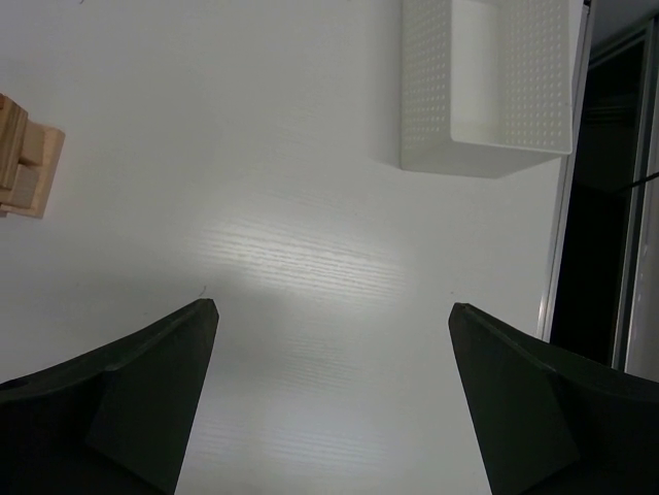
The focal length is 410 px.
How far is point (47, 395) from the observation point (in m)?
0.06

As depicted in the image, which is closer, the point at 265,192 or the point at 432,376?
the point at 265,192

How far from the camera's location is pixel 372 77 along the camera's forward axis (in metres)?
0.41

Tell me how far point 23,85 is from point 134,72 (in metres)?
0.09

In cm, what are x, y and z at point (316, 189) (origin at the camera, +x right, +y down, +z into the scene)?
(-2.0, -6.1, 39.5)

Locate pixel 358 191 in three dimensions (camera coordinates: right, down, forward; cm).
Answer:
(2.2, -6.1, 40.6)

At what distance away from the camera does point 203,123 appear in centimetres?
37.0

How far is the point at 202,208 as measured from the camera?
0.37 meters

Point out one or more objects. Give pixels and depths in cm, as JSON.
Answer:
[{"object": "tan blocks", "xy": [24, 155], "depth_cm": 29.9}, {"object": "white perforated box", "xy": [484, 83], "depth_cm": 44.6}]

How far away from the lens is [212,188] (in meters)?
0.37

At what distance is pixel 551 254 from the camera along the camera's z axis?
465 mm

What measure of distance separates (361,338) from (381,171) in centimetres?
16.9

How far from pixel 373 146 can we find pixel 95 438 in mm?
374

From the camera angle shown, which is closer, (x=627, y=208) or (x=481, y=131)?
(x=481, y=131)

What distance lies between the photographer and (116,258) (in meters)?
0.35

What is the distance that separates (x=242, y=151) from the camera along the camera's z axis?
378mm

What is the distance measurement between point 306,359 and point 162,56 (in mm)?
308

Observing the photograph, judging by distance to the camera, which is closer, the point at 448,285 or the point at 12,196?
the point at 12,196
